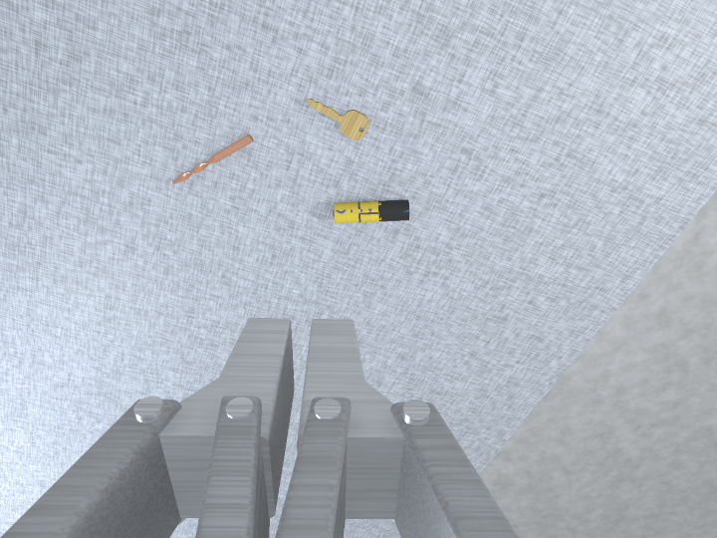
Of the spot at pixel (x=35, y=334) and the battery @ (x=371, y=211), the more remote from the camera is the spot at pixel (x=35, y=334).
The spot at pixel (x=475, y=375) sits 52 centimeters from the camera.
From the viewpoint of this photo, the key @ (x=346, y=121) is 37 centimeters away.
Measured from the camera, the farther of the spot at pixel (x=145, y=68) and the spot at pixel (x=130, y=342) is the spot at pixel (x=130, y=342).
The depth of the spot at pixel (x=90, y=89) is 37 centimeters.
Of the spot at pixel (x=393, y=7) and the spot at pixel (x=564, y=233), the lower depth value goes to the spot at pixel (x=393, y=7).
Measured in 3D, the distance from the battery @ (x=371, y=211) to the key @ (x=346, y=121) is 8 centimeters.
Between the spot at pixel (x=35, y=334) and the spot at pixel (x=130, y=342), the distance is 10 centimeters.
